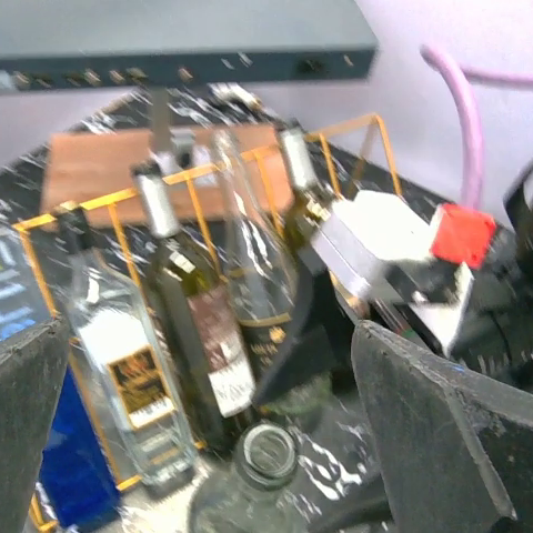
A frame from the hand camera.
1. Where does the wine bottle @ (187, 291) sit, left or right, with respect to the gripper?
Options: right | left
left
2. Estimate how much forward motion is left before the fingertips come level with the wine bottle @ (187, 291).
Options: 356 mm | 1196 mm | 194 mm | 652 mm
194 mm
